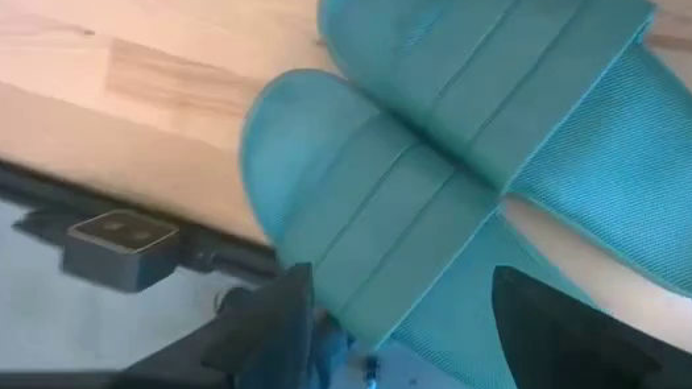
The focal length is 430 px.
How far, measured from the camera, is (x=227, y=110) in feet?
0.894

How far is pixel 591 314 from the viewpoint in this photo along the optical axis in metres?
0.071

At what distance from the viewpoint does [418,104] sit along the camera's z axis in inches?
7.96

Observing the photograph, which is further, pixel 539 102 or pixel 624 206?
pixel 624 206

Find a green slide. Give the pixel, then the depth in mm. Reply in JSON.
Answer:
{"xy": [382, 222], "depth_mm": 207}

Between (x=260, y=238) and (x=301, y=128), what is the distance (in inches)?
3.35

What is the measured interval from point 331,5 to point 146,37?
127mm

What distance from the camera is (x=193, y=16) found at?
268 millimetres

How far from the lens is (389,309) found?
0.207 m

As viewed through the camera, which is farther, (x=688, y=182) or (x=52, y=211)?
(x=52, y=211)

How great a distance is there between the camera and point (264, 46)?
0.264m

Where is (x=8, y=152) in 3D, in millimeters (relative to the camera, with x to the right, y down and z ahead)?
(-226, -28, 300)

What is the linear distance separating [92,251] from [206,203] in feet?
0.232

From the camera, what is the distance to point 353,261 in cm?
21.1

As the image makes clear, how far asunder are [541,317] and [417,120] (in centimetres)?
14.1

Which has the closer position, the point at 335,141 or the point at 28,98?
the point at 335,141

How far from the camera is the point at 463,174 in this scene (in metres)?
0.204

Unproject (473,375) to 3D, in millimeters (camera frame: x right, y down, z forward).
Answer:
(67, 94, 217)
